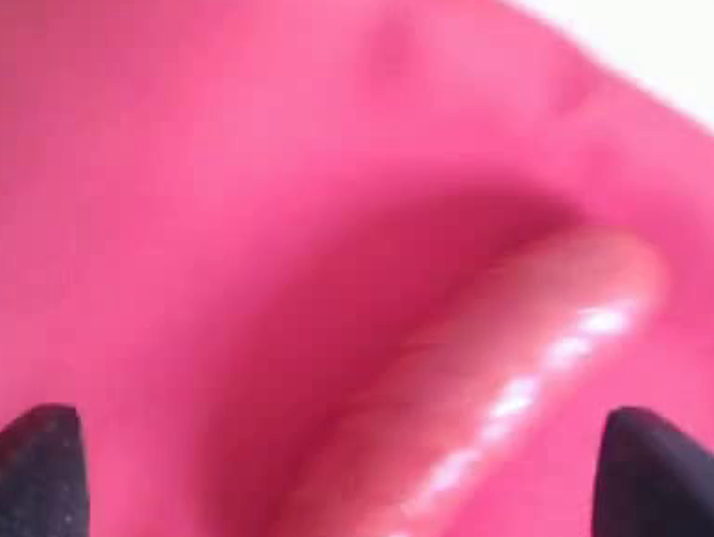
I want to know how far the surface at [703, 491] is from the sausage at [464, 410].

~7.2 cm.

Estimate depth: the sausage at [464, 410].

~16.5 cm.

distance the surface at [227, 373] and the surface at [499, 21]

~9.2 cm.

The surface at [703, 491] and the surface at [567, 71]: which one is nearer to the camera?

The surface at [703, 491].

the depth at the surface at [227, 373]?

~18.4 cm.

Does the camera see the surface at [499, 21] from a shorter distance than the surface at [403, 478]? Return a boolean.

False

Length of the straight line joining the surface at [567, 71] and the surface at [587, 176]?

~2.2 cm.

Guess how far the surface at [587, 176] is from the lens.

~19.1 cm.

